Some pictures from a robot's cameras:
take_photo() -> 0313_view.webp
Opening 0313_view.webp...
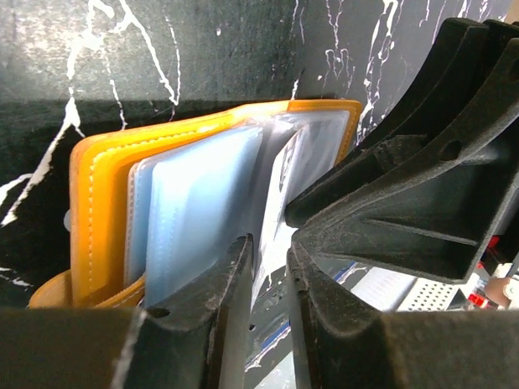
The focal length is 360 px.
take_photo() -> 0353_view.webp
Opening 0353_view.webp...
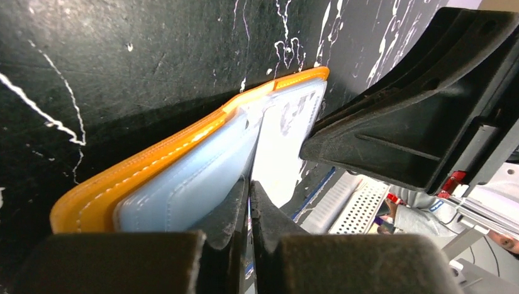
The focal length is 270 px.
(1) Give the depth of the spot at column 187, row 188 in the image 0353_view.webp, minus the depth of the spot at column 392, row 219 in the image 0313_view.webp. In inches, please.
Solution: -2.7 in
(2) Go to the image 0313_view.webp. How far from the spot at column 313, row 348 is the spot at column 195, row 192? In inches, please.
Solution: around 2.7 in
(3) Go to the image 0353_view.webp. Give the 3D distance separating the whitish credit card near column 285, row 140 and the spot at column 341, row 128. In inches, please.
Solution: around 1.4 in
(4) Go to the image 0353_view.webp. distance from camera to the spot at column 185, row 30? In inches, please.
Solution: around 3.0 in
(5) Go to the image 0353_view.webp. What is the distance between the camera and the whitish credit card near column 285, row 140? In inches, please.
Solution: around 6.0 in
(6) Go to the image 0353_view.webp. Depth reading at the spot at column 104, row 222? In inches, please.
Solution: around 2.7 in
